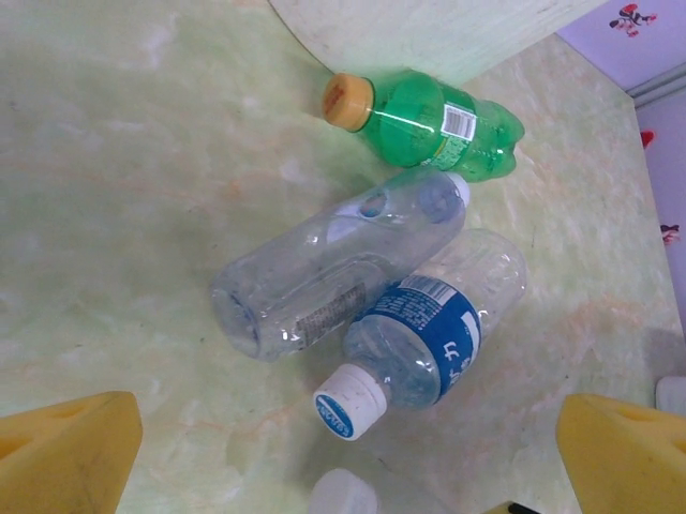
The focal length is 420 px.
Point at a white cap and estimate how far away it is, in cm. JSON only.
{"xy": [348, 401], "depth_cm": 19.1}
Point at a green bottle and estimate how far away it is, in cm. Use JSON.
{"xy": [418, 120], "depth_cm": 25.5}
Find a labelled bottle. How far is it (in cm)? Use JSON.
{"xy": [296, 288], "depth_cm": 18.2}
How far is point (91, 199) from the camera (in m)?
0.188
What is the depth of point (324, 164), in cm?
27.1
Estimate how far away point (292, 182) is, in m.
0.254
